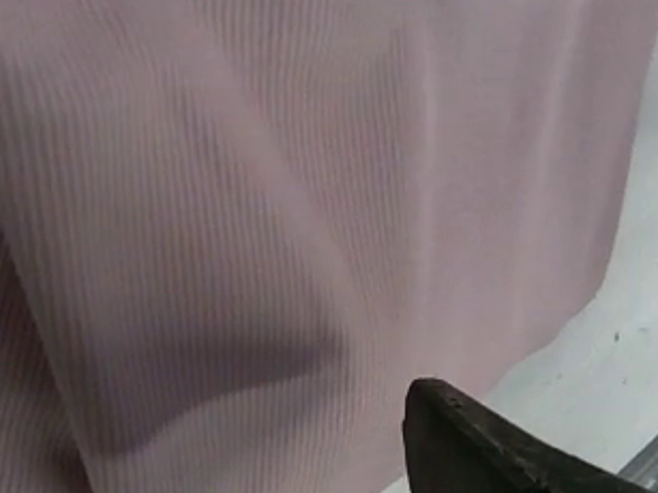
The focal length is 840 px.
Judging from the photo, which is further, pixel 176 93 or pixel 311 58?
pixel 311 58

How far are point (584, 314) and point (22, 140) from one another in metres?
0.336

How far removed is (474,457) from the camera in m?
0.112

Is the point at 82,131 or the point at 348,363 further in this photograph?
the point at 348,363

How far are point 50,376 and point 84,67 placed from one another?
0.179 feet

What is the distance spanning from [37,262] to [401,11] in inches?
3.44

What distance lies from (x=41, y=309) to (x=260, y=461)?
5.9 centimetres

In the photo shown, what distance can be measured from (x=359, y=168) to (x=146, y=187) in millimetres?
58

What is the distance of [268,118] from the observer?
14.8 centimetres

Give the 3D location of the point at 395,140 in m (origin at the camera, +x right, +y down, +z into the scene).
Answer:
(0.013, -0.021, 0.176)

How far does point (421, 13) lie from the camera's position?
6.73 inches

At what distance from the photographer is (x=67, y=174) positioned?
114 millimetres

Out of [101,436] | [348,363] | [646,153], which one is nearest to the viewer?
[101,436]

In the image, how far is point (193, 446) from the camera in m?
0.149

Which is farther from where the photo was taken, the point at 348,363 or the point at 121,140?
the point at 348,363

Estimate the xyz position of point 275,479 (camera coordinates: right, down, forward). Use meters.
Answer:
(-0.011, 0.046, 0.165)

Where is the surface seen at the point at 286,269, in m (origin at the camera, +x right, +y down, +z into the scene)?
(-0.008, 0.004, 0.150)

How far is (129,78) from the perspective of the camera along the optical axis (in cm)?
12.0

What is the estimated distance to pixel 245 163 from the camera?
14.0 centimetres

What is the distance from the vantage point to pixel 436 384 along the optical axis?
0.141 m

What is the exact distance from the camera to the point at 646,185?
394mm

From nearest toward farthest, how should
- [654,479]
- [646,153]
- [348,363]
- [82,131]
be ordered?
1. [82,131]
2. [348,363]
3. [646,153]
4. [654,479]

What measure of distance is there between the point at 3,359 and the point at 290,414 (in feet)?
0.185
